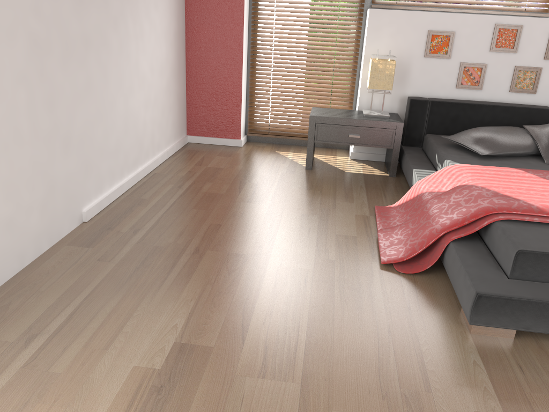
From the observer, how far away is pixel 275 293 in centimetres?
202

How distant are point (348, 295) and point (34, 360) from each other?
3.96 feet

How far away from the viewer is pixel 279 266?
224 centimetres

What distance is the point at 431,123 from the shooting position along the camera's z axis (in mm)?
3738

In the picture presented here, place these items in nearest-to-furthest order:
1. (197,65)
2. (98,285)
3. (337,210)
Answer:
(98,285) → (337,210) → (197,65)

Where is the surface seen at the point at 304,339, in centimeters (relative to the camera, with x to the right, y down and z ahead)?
(11, 49, 173)

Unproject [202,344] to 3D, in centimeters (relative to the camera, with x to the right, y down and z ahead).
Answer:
(-25, 49, 168)

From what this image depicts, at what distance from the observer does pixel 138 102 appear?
10.4 ft

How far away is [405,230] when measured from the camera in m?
2.50

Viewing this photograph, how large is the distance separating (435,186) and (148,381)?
191cm

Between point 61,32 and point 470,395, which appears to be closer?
point 470,395

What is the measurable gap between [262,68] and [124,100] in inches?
63.5

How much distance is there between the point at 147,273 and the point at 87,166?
0.83 meters

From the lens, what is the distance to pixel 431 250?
228 centimetres

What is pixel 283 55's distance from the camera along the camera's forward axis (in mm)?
4137

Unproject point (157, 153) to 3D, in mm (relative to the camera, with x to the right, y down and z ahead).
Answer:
(-892, -402, 3622)

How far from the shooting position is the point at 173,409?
140 cm

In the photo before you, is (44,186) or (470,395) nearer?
(470,395)

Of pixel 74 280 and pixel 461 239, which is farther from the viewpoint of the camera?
pixel 461 239

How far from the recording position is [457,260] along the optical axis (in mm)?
2016

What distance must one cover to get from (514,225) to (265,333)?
1.17 metres

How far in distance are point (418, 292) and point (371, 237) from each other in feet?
1.86

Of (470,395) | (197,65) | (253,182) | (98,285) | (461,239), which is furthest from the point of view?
(197,65)
